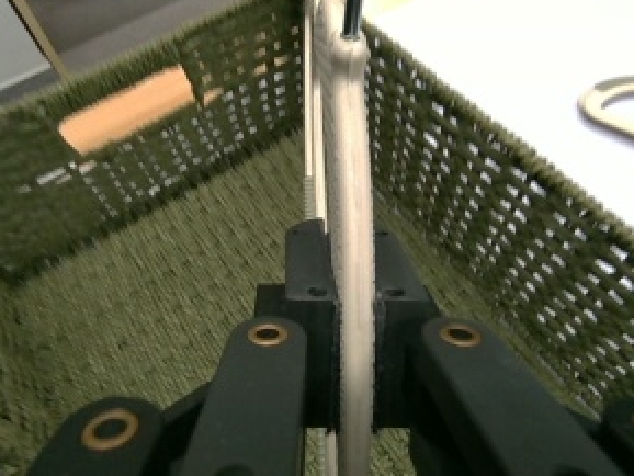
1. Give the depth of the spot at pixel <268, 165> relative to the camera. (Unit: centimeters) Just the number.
35.4
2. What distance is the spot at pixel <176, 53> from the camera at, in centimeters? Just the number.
27.0
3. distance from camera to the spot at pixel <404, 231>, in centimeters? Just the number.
32.5
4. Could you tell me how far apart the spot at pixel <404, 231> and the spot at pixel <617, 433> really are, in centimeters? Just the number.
26.9
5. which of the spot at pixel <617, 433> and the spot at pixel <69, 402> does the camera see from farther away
spot at pixel <69, 402>
